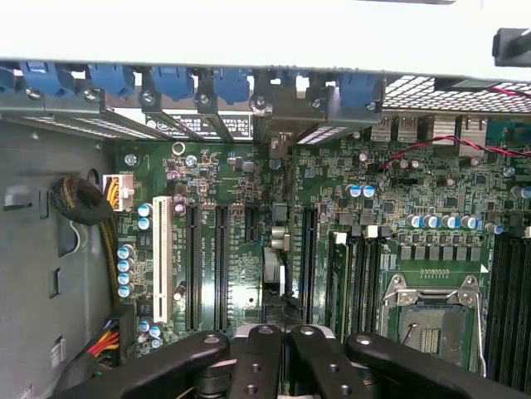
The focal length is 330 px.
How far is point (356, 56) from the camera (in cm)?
7.8
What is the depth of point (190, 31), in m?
0.076
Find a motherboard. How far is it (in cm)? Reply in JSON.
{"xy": [373, 241], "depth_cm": 23.3}
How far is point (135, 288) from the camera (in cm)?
23.1
